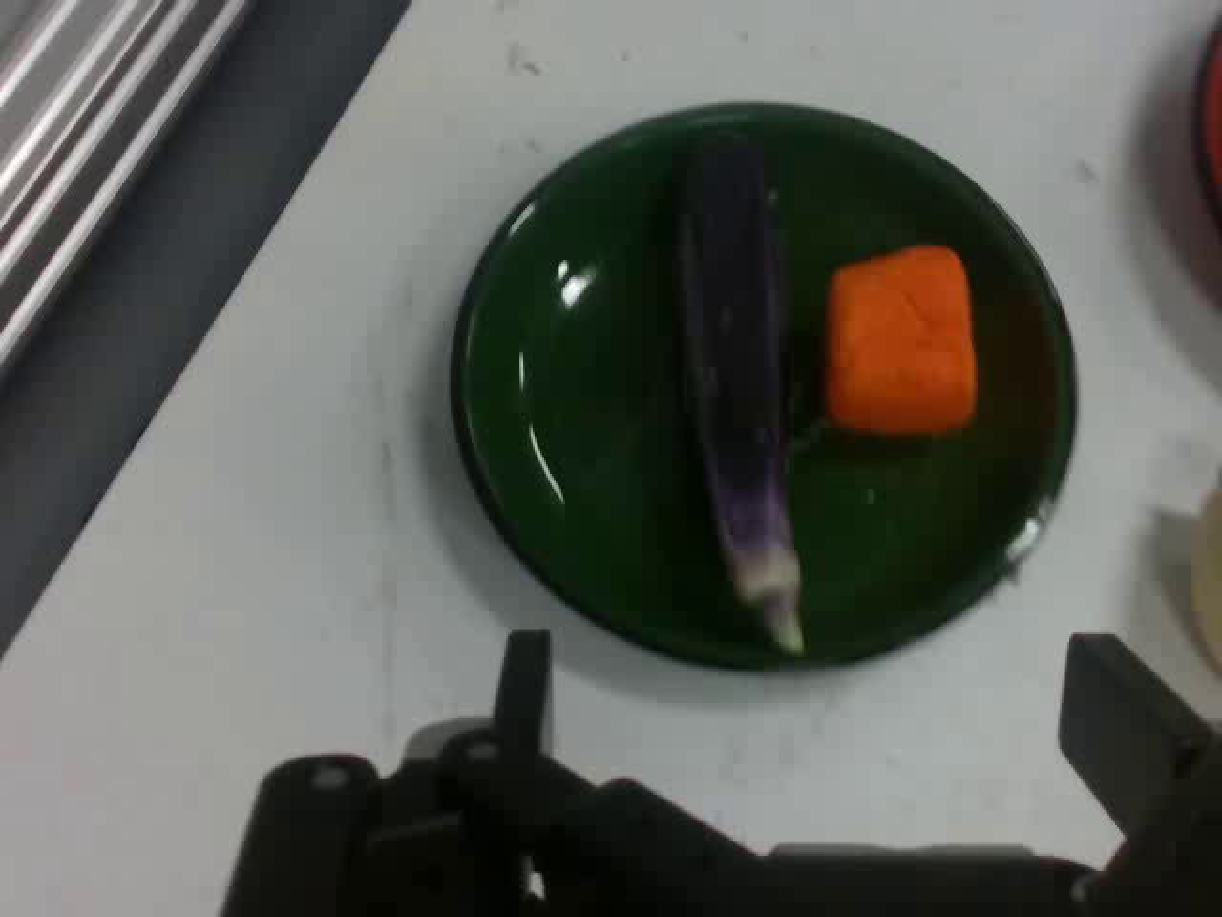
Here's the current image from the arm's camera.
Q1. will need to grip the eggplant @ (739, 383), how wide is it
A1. 3.2 cm

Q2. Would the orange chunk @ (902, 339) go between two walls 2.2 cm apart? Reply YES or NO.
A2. NO

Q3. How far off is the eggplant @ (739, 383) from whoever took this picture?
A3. 39.6 cm

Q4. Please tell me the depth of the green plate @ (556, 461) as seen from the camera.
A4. 42.7 cm

